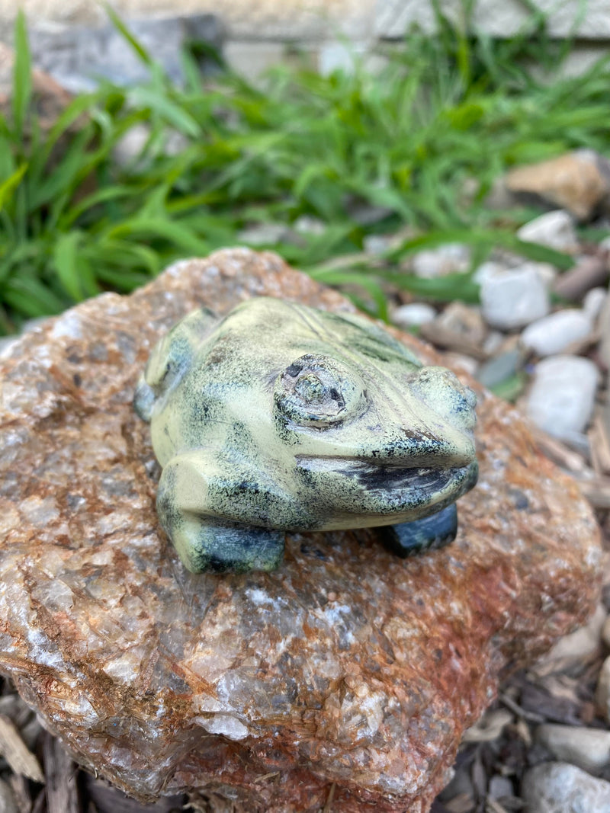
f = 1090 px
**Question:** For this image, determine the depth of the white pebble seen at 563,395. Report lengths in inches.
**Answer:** 17.2 inches

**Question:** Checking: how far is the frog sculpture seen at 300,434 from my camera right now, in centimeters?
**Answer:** 27.1 centimeters

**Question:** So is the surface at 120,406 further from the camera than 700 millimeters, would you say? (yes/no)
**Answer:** no

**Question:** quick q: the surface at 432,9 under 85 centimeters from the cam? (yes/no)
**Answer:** yes

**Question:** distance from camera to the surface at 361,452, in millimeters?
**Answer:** 267 millimeters

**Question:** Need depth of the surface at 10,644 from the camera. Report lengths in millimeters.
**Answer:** 278 millimeters

